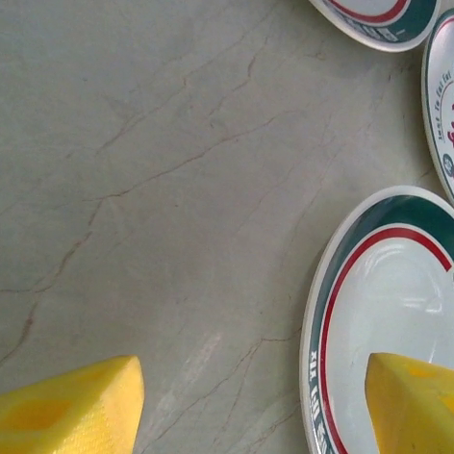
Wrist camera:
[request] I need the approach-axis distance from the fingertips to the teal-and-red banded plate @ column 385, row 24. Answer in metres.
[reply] Roughly 0.189 metres ahead of the tips.
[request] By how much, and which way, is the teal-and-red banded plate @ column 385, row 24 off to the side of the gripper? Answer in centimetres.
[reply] Should be 8.1 centimetres right.
